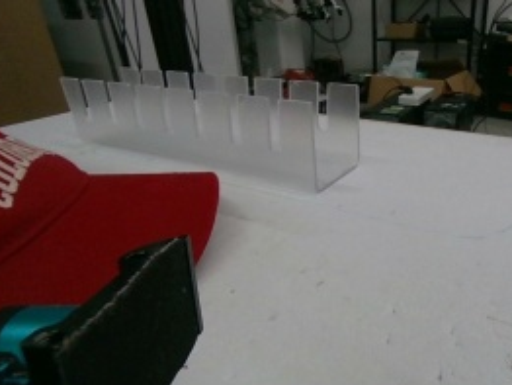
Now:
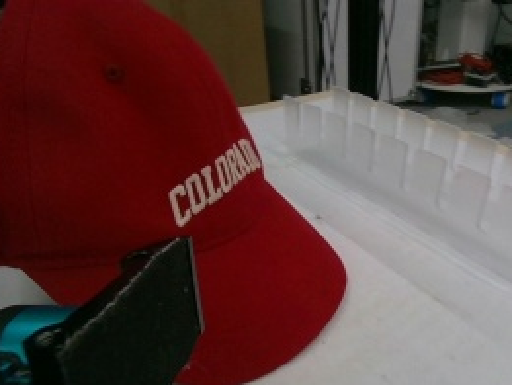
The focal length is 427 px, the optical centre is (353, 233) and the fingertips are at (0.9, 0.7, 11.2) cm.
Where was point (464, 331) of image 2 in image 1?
[267, 233]
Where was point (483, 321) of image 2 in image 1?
[286, 223]
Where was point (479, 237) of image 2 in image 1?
[277, 165]
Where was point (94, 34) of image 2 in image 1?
out of view
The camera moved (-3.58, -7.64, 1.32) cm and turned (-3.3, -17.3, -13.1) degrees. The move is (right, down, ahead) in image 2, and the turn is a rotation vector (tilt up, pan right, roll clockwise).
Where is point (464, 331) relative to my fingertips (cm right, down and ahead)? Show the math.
In image 1: (267, 233)
Lens distortion: small
With the camera's turn undone = (267, 233) rotated by (3.3, 17.3, 13.1) degrees = (401, 204)
Disparity in y = 204 - 331 = -127 px
Pixels from centre = 204 - 233 = -29 px
Depth = (focal length * move down - pixels from centre * move ahead) / disparity = (427 * (-7.64) - (-29) * 1.32) / (-127) = (-3262.28 - (-38.28)) / (-127) = -3224 / (-127) = 25.4 cm
Right of the camera = (x - centre x) * depth / focal length = (464 - 353) * 25.4 / 427 = 6.6 cm
Down from the camera = (y - centre y) * depth / focal length = (331 - 233) * 25.4 / 427 = 5.8 cm
Offset = (right, down, depth) - fingertips = (6.6, 5.8, 25.4) - (0.9, 0.7, 11.2) = (5.7, 5.1, 14.2) cm
Would closing now pinch that exact spot? no
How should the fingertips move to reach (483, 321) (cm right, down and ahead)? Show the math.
In image 1: (286, 223)
Lens distortion: small
With the camera's turn undone = (286, 223) rotated by (3.3, 17.3, 13.1) degrees = (422, 198)
Disparity in y = 198 - 321 = -123 px
Pixels from centre = 198 - 233 = -35 px
Depth = (focal length * move down - pixels from centre * move ahead) / disparity = (427 * (-7.64) - (-35) * 1.32) / (-123) = (-3262.28 - (-46.2)) / (-123) = -3216.08 / (-123) = 26.1 cm
Right of the camera = (x - centre x) * depth / focal length = (483 - 353) * 26.1 / 427 = 7.9 cm
Down from the camera = (y - centre y) * depth / focal length = (321 - 233) * 26.1 / 427 = 5.4 cm
Offset = (right, down, depth) - fingertips = (7.9, 5.4, 26.1) - (0.9, 0.7, 11.2) = (7.0, 4.7, 14.9) cm
Would closing now pinch that exact spot? no
